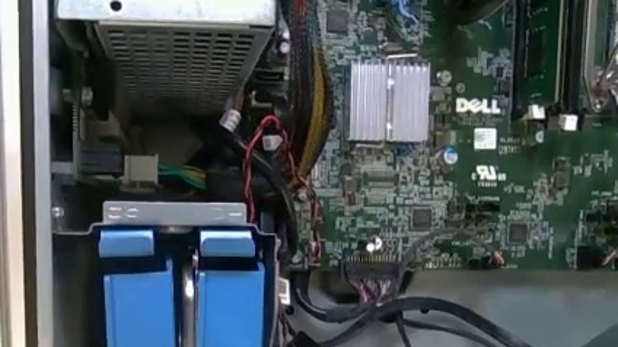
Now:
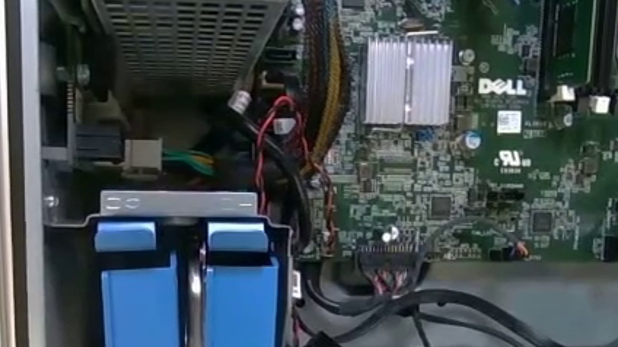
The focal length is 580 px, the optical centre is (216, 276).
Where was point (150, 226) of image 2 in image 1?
[149, 234]
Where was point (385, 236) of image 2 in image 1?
[369, 247]
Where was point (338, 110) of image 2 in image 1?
[323, 127]
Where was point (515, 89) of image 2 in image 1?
[490, 108]
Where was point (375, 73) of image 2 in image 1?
[358, 93]
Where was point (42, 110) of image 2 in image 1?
[52, 128]
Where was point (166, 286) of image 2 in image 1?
[163, 289]
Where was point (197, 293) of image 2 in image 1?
[190, 296]
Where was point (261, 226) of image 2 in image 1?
[249, 233]
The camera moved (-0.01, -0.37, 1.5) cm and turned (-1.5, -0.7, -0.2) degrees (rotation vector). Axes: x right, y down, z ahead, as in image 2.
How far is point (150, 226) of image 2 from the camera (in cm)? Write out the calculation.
Match in image 1: (149, 234)
Lens distortion: small
Without the rotation = (149, 234) rotated by (1.5, 0.7, 0.2) degrees = (156, 219)
Disparity in y = 219 − 226 = -7 px, too small to triangulate
Depth by eye ≈ 16.2 cm
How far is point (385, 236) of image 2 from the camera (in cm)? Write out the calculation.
Match in image 1: (369, 247)
Lens distortion: small
Without the rotation = (369, 247) rotated by (1.5, 0.7, 0.2) degrees = (377, 232)
Disparity in x = 377 − 385 = -8 px, too small to triangulate
Depth by eye ≈ 30.7 cm
